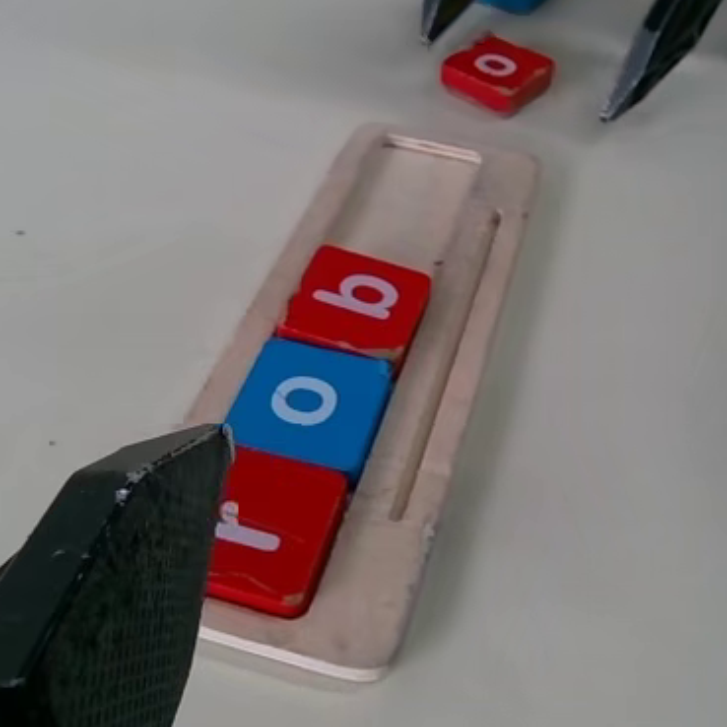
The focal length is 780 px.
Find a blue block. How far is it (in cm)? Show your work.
Location: (312, 402)
Endpoints: (245, 382), (378, 425)
Size in the image = sqrt((378 - 245)**2 + (425 - 382)**2) = 140 px
Real size ~ 3.1 cm
Depth = focal length * real size / size in the image = 780 * 3.1 / 140 = 17.3 cm
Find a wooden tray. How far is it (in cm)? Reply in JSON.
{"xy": [412, 199], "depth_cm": 22.7}
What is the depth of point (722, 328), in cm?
20.7
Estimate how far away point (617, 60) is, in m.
0.297
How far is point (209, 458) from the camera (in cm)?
9.3
